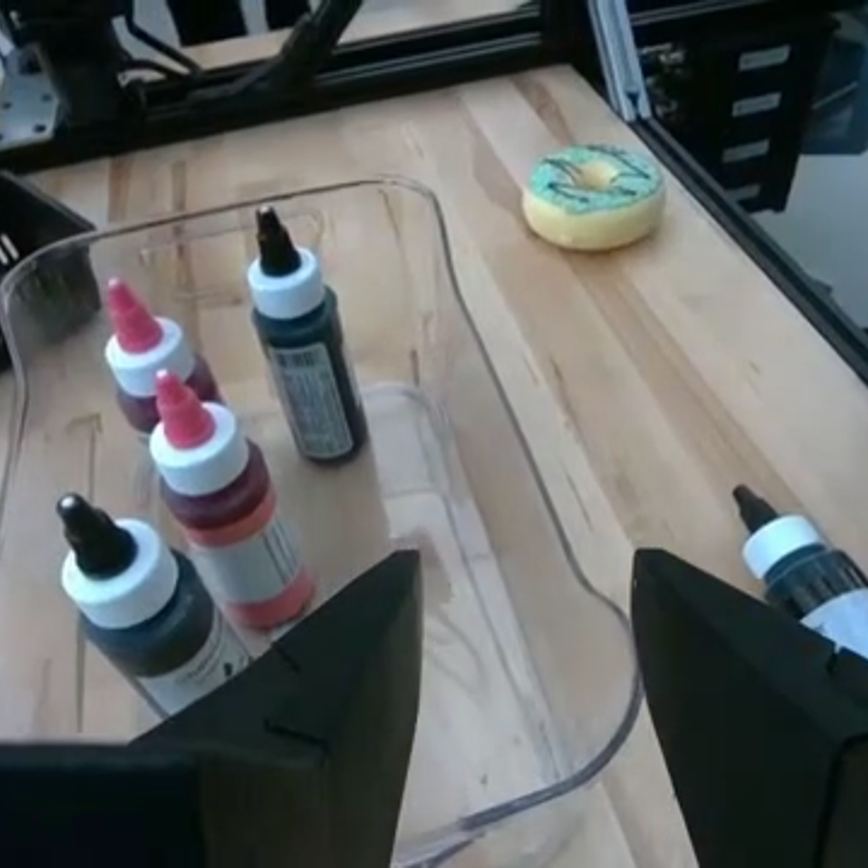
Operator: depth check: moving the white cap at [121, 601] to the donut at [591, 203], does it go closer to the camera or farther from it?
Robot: farther
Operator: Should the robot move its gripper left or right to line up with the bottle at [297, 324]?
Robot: left
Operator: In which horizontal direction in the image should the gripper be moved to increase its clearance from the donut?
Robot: left
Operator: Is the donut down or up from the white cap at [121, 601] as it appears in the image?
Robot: up
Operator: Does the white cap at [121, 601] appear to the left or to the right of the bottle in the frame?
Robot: left
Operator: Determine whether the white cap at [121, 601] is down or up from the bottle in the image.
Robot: down
